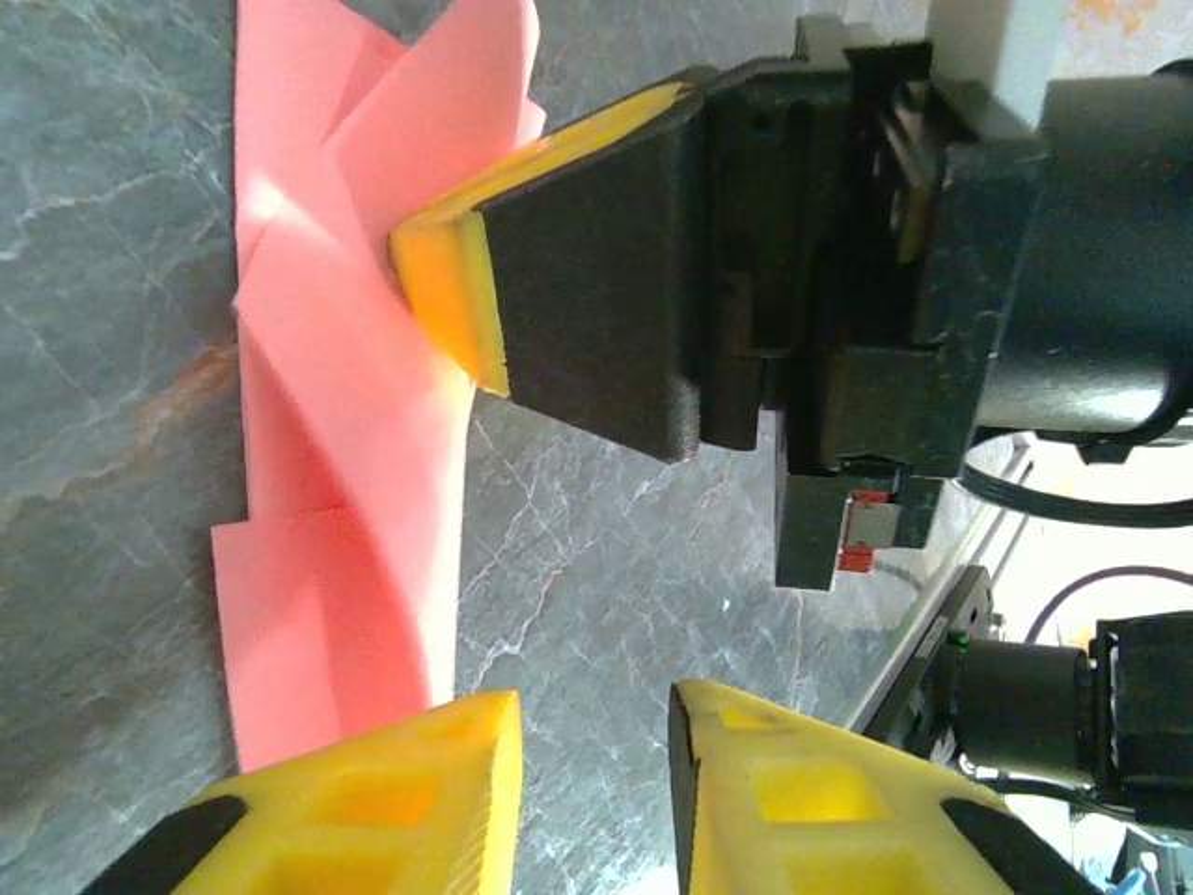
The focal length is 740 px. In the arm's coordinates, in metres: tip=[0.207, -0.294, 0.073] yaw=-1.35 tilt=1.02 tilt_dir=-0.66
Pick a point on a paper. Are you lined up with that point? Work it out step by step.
Paper: at (338, 578)
Spot straight below the gripper: (333, 669)
Offset right in the picture: about 0.001 m
Offset up in the picture: about 0.016 m
Picture right, in the arm's axes = (cos(yaw), sin(yaw)) = (cos(-1.35), sin(-1.35)) = (0.219, -0.976)
Picture up, in the arm's axes = (-sin(yaw), cos(yaw)) = (0.976, 0.219)
Move = offset right * picture right + offset up * picture up = 0.001 * (0.219, -0.976) + 0.016 * (0.976, 0.219) = (0.016, 0.003) m
New position = tip + move = (0.207, -0.294) + (0.016, 0.003) = (0.223, -0.291) m
Distance to move = sqrt(0.016^2 + 0.003^2) = 0.016 m
Lined up (within 0.02 m)? 0.016 < 0.02, so yes
